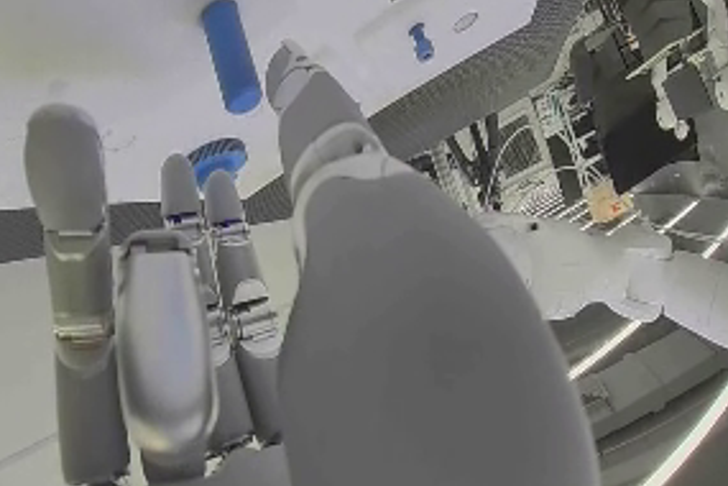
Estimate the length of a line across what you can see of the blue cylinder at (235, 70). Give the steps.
Physical size ≈ 4.3 cm
Endpoints: (217, 1), (246, 110)
Apparent size = sqrt((246 - 217)^2 + (110 - 1)^2) = 113 px
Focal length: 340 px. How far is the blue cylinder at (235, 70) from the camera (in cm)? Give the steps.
Depth = focal length * physical size / apparent size = 340 * 4.3 / 113 = 12.9 cm
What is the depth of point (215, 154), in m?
0.265
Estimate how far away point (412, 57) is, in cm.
27.5
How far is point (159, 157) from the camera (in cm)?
24.2
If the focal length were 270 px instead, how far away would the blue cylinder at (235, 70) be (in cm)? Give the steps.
Depth = focal length * physical size / apparent size = 270 * 4.3 / 113 = 10.3 cm
